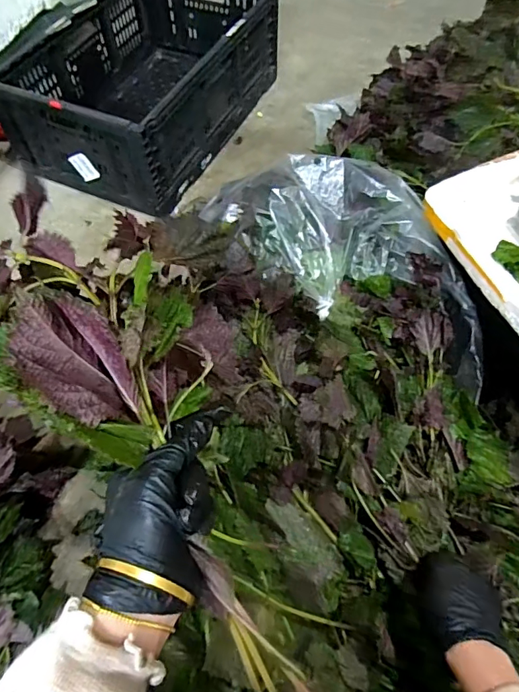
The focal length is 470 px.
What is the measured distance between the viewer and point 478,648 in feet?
1.303

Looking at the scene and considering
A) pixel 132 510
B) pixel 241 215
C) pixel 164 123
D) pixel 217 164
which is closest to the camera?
pixel 132 510

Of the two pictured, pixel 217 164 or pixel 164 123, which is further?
pixel 217 164

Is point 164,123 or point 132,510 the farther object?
point 164,123

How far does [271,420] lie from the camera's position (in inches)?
24.56

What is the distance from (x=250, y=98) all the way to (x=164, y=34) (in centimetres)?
36.0

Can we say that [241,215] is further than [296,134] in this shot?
No

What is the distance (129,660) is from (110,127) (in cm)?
87.5

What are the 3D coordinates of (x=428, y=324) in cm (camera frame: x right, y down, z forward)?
(24.0, -3.0, 67.3)

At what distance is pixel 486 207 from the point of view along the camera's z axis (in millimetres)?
675

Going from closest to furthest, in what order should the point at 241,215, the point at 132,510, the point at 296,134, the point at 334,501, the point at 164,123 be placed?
the point at 132,510, the point at 334,501, the point at 241,215, the point at 164,123, the point at 296,134

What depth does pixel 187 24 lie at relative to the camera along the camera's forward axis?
126.3 cm

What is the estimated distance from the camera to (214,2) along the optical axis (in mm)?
1202

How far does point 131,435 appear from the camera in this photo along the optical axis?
11.19 inches

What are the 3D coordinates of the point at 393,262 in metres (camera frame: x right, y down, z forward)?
(0.209, -0.131, 0.738)

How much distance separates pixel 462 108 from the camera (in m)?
0.917

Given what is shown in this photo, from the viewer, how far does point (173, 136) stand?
91.9cm

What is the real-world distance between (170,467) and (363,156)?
82.8 cm

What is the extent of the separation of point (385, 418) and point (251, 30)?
3.118ft

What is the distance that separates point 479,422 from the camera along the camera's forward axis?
2.138 feet

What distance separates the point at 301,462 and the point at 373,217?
41.7cm

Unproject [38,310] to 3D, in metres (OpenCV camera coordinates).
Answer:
(-0.132, -0.021, 0.277)

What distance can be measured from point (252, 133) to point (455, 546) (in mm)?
1009
